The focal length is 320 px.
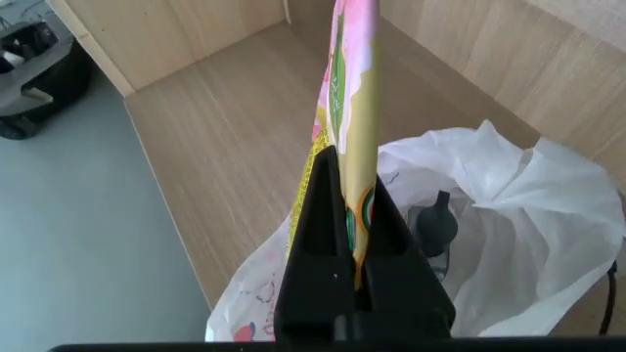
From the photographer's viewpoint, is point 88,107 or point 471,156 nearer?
point 471,156

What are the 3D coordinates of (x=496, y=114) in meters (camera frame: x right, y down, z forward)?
(0.249, -0.079, 0.433)

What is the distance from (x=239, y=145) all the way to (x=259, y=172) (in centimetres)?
5.9

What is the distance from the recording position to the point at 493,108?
0.44 meters

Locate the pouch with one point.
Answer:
(353, 116)

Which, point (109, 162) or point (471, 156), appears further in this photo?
point (109, 162)

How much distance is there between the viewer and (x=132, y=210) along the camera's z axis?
4.025 feet

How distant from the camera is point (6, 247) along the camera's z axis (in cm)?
120.8

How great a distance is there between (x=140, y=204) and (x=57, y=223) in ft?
1.12

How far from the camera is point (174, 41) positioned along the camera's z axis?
20.89 inches

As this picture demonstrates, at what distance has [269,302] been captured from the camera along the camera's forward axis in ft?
1.06

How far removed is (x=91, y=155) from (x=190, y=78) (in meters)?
1.14

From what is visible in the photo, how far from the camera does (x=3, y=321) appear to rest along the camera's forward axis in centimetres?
107.0

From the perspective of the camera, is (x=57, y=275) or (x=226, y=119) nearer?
(x=226, y=119)

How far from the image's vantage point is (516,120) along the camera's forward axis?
1.384 ft

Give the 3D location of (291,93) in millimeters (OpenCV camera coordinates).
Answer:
(-33, -125, 502)

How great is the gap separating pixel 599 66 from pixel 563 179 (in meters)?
0.17

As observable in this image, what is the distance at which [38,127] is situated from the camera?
4.941ft

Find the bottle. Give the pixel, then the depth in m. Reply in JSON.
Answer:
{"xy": [437, 227], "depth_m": 0.253}

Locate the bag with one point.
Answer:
(509, 204)
